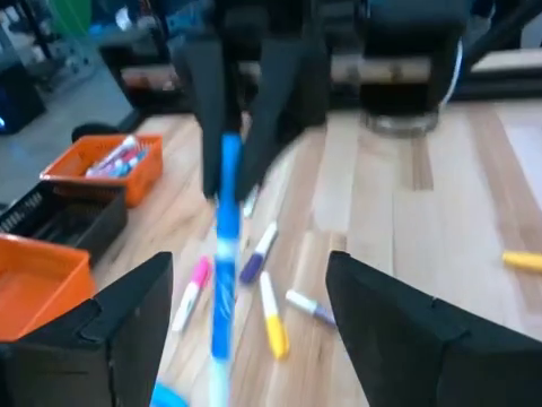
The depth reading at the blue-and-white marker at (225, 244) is 0.16 metres.
